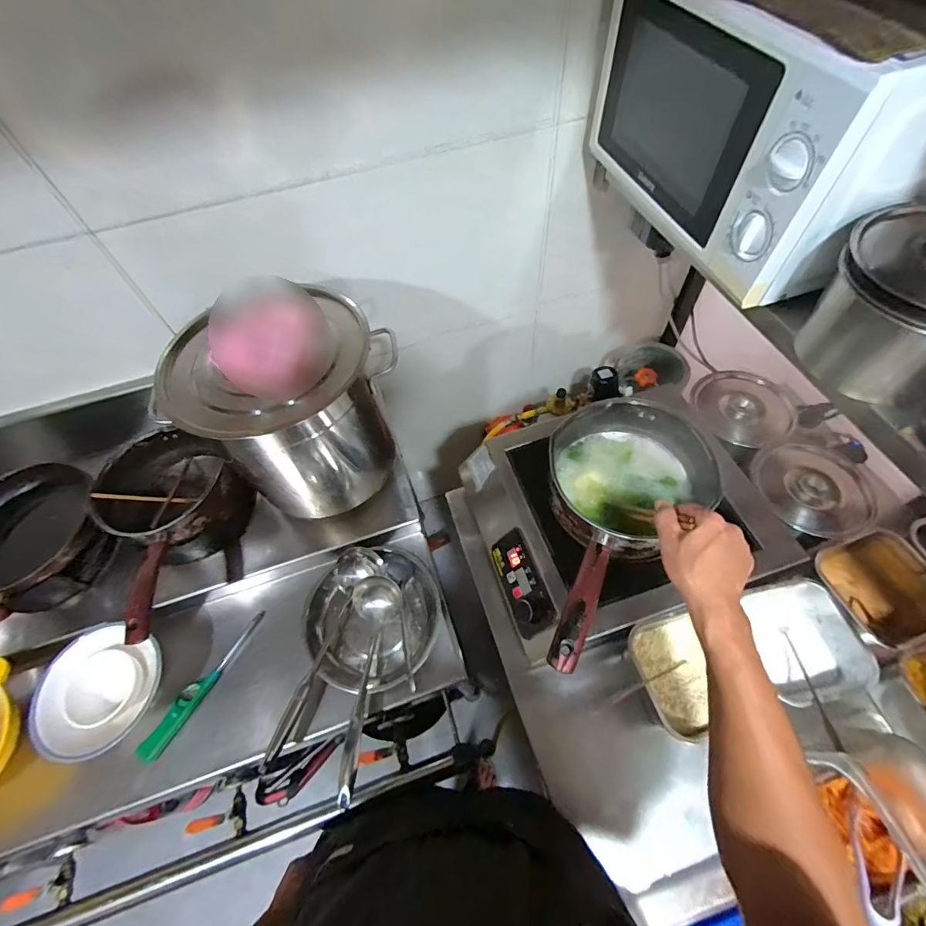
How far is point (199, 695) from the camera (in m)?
0.746
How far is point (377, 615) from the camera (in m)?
0.702
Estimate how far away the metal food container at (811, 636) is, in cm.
63.2
